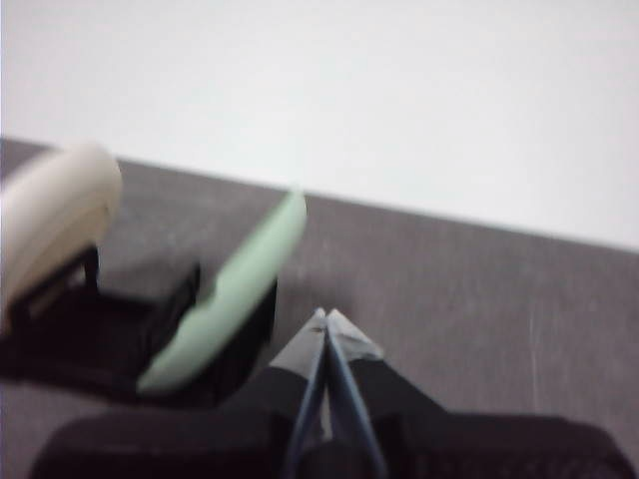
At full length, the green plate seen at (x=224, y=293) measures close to 16.4 cm.
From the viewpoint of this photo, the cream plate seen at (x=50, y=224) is 31.7 cm away.
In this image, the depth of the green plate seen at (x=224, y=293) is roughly 26.6 cm.
